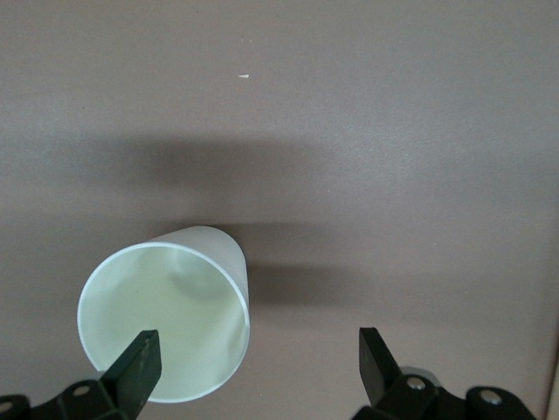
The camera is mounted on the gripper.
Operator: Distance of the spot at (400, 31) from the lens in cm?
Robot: 20.0
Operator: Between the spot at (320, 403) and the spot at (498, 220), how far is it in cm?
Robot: 17.5
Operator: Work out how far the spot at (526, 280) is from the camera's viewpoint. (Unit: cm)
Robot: 22.4
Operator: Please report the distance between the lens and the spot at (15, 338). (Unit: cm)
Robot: 23.6
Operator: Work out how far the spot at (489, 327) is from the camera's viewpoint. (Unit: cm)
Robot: 23.0
